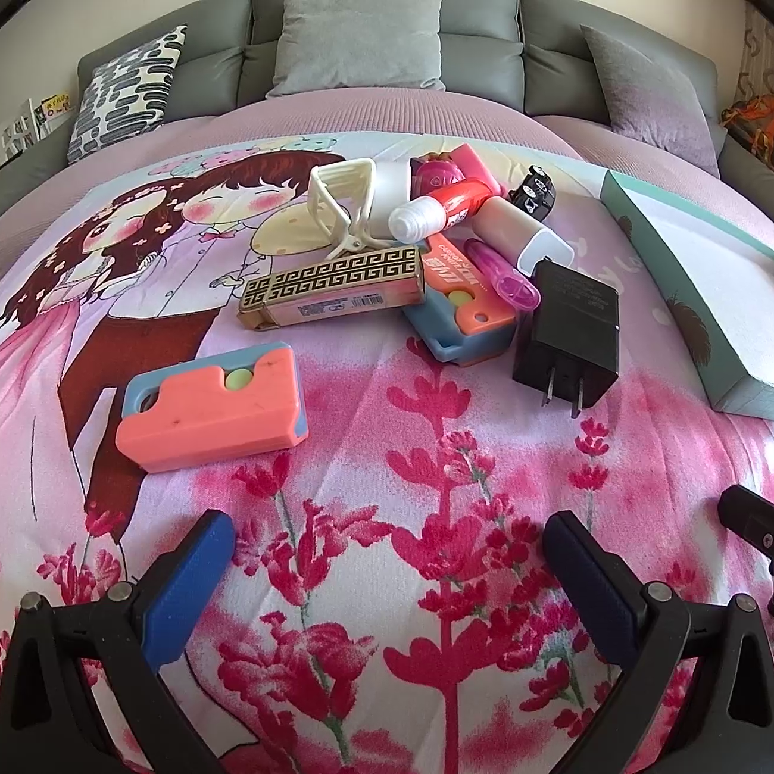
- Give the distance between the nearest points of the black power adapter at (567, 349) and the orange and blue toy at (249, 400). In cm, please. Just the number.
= 7.7
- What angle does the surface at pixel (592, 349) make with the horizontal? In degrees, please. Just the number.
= 8
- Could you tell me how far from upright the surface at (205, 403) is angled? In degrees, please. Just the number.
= 88
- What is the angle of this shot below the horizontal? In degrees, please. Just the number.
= 53
